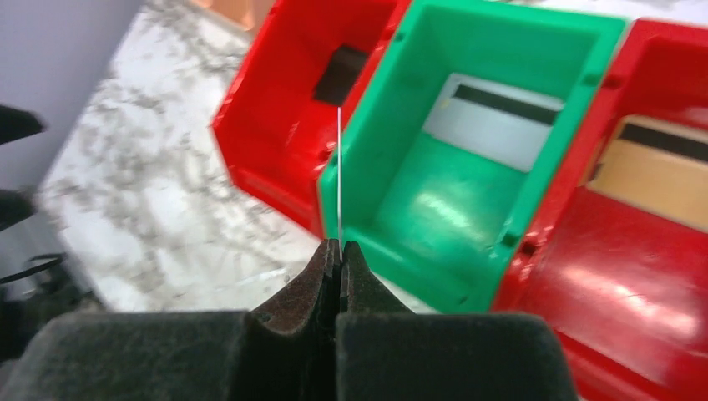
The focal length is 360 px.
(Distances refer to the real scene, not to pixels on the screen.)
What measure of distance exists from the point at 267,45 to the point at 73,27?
431mm

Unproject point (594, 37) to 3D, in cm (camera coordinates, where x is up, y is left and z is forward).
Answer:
(8.4, -12.0, 18.1)

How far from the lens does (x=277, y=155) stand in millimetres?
346

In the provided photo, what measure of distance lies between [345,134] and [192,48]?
34.3cm

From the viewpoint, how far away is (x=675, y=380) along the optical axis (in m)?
0.193

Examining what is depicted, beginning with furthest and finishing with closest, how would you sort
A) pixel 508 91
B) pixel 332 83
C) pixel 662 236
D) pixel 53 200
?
pixel 53 200 > pixel 332 83 > pixel 508 91 > pixel 662 236

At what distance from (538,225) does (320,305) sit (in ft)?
0.418

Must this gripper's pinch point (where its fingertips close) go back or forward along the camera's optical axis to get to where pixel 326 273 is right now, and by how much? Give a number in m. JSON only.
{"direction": "back", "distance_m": 0.045}

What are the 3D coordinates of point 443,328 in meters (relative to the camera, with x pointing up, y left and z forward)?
(-0.011, -0.008, 0.032)

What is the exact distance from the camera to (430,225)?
271 mm

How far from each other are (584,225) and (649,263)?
0.125ft

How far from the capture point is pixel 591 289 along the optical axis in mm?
218

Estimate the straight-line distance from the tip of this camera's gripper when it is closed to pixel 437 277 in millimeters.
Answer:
95

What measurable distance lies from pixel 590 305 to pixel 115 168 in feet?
1.762

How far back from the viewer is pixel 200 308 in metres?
0.355

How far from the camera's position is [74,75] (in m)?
0.547

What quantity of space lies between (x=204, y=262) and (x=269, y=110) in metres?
0.169

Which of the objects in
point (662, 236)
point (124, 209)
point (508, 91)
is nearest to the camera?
point (662, 236)

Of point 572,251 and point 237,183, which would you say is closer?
point 572,251

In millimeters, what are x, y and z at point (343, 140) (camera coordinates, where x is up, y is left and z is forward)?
(39, 8, 227)

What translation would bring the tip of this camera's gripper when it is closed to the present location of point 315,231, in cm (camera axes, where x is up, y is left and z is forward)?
(-0.3, 2.6, 12.6)

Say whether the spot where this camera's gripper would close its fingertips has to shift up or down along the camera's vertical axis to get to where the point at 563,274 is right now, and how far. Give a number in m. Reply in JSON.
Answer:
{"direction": "down", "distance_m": 0.026}

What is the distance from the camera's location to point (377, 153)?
254 mm

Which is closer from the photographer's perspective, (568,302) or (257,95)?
(568,302)

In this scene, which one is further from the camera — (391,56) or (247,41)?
(247,41)

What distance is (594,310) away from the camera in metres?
0.215

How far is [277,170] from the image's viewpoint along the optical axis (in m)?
0.348
